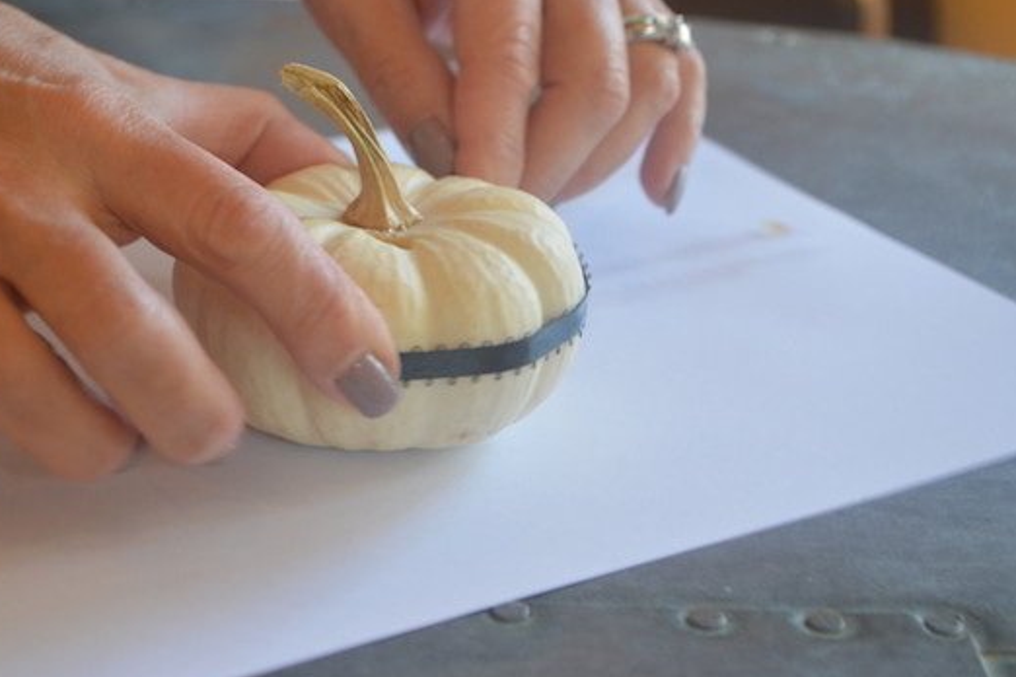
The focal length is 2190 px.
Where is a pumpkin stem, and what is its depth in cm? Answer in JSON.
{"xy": [364, 144], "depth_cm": 42.1}
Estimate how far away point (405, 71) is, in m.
0.51
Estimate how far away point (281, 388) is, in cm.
40.3
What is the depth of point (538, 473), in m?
0.42
